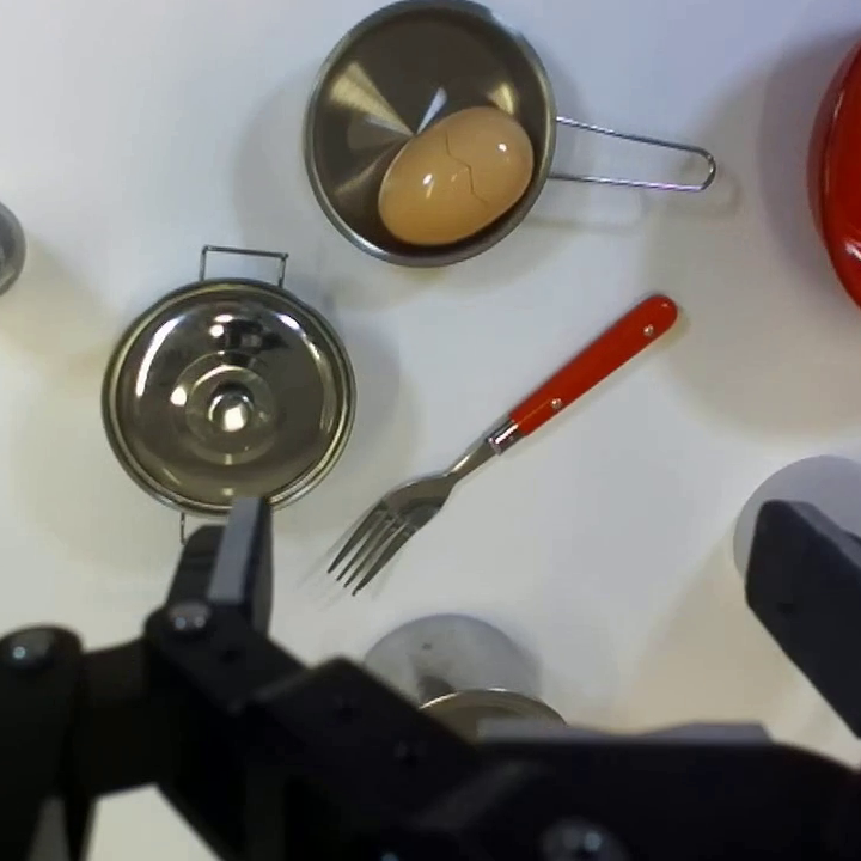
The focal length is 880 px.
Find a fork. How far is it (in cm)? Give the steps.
Pixel: (501, 435)
Endpoints: (334, 576), (664, 296)
Apparent span = sqrt((664 - 334)**2 + (576 - 296)**2) = 433 px
True span ~ 19.5 cm
Depth = focal length * true span / apparent span = 880 * 19.5 / 433 = 39.6 cm
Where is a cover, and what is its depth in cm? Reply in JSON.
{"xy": [229, 395], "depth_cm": 34.6}
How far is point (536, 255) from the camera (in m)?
0.376
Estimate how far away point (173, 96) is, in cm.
34.1
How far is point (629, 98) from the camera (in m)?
0.360
